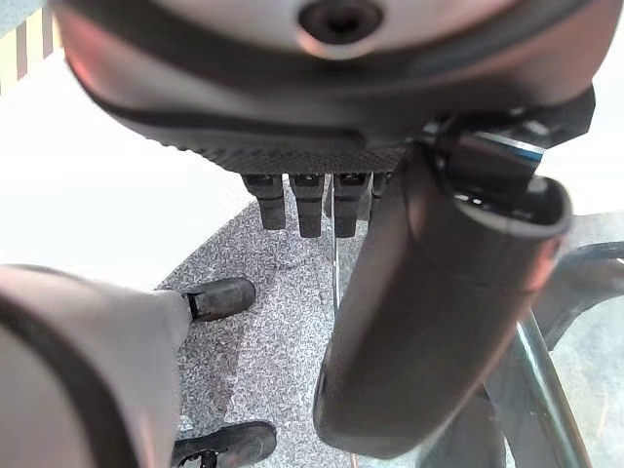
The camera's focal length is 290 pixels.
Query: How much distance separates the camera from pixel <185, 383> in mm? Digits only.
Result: 541
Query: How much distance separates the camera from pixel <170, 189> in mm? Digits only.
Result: 565
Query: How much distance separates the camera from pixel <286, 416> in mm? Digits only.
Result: 573
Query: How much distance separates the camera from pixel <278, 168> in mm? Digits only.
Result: 84
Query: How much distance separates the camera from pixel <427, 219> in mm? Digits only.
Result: 63
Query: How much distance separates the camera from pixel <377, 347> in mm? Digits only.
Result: 80
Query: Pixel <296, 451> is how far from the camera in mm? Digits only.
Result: 574
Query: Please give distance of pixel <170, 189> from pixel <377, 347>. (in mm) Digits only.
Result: 593
